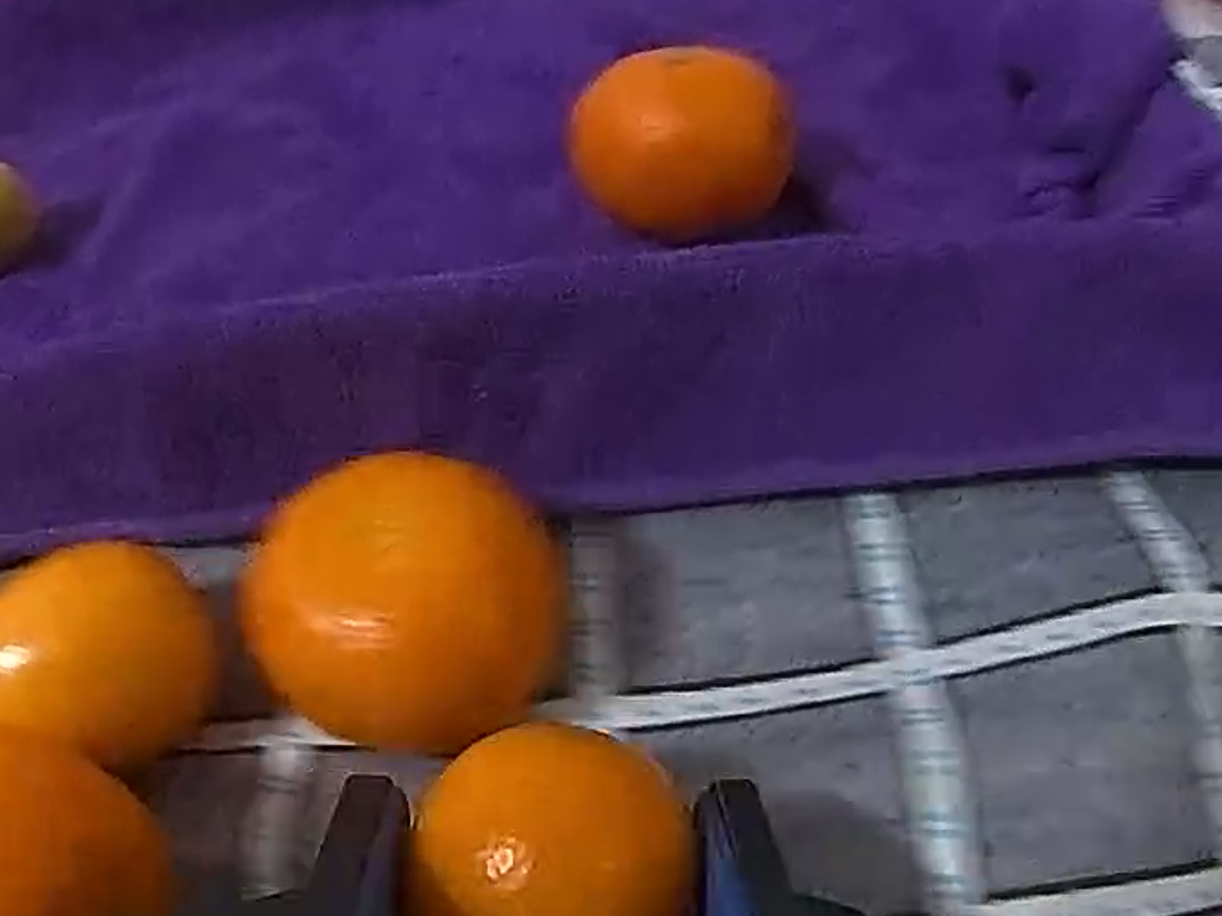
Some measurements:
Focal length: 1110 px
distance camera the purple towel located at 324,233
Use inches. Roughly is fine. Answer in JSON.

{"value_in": 9}

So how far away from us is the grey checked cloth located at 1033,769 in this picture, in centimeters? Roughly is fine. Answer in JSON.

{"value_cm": 13}

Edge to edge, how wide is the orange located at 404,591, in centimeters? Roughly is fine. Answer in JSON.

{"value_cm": 4}

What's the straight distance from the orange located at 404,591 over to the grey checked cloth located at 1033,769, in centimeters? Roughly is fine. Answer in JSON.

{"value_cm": 8}

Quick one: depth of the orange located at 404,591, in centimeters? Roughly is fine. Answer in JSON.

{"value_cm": 13}

